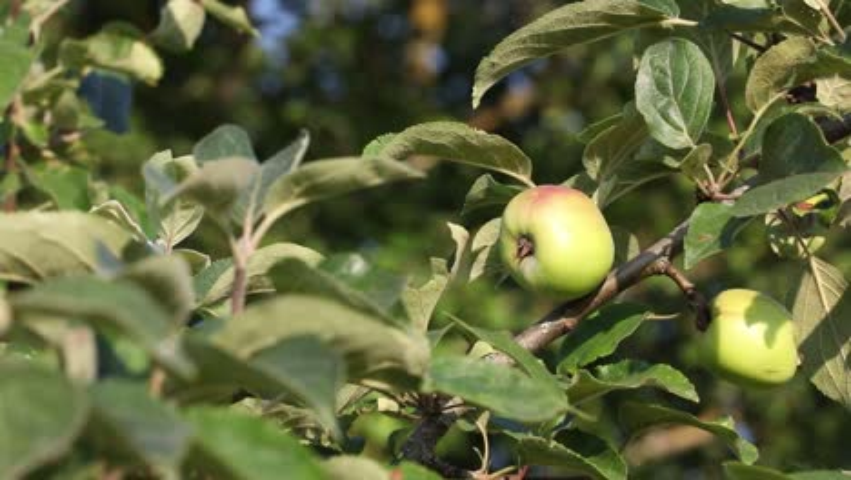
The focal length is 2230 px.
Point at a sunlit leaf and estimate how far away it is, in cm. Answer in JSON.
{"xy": [460, 148], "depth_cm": 113.9}
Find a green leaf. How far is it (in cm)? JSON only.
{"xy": [330, 328], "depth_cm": 82.3}
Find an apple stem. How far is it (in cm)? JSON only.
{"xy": [690, 293], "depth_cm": 113.7}
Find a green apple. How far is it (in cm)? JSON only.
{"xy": [555, 242], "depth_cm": 111.9}
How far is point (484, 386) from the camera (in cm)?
91.2
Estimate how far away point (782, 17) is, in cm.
116.4
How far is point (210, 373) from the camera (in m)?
0.83
